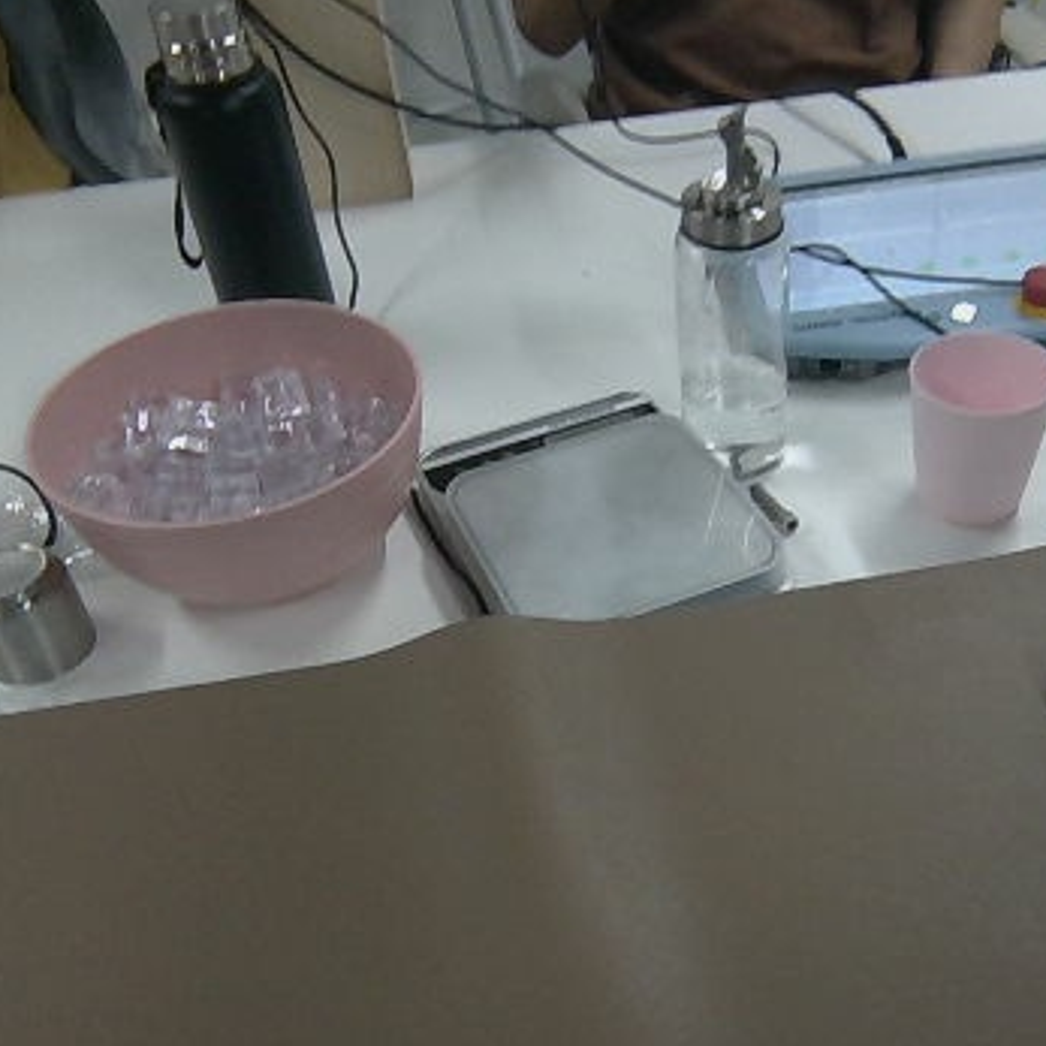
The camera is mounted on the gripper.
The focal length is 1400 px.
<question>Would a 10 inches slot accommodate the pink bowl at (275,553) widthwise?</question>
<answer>yes</answer>
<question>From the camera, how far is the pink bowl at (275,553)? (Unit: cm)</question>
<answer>65.5 centimetres</answer>
